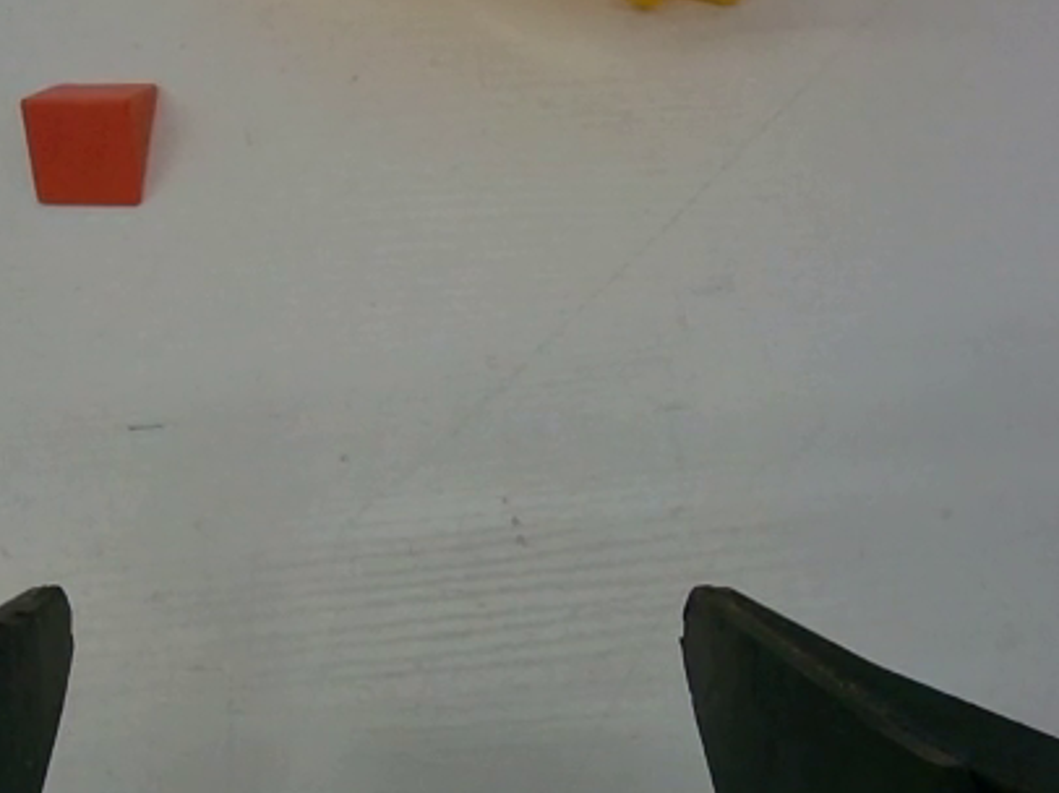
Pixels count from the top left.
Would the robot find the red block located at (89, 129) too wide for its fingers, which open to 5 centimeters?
No
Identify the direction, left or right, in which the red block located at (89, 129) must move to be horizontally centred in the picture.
Right
